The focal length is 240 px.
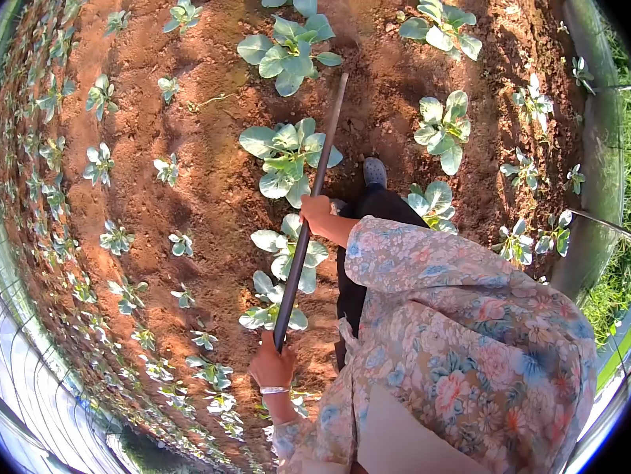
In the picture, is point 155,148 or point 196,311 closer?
point 155,148

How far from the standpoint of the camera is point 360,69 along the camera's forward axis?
0.885 m

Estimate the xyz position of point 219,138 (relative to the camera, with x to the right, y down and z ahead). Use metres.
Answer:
(-0.472, -0.486, 1.065)

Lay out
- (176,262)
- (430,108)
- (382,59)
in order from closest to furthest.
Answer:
(430,108) → (382,59) → (176,262)

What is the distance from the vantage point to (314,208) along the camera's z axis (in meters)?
0.549

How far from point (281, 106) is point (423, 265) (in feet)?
3.158

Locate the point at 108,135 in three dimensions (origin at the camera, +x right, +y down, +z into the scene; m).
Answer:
(-1.230, -0.593, 0.948)

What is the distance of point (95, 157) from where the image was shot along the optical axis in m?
0.893

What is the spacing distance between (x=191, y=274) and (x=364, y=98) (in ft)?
4.479

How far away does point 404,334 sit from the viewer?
0.715ft

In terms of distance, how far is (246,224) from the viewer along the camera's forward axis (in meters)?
1.268

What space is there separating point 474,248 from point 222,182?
1.184 metres

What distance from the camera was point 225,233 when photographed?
127.9cm

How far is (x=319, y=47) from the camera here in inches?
32.18

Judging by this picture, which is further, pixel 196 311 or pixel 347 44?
pixel 196 311

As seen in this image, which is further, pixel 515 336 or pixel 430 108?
pixel 430 108

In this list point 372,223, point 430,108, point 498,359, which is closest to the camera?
point 498,359

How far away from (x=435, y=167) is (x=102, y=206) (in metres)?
2.118

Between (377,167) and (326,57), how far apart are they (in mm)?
543

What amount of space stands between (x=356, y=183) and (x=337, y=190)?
9.8 centimetres

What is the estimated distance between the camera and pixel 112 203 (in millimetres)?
1104

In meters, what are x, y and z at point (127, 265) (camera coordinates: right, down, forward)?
(-1.316, 0.220, 1.315)

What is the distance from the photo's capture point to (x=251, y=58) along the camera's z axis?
76.1 centimetres
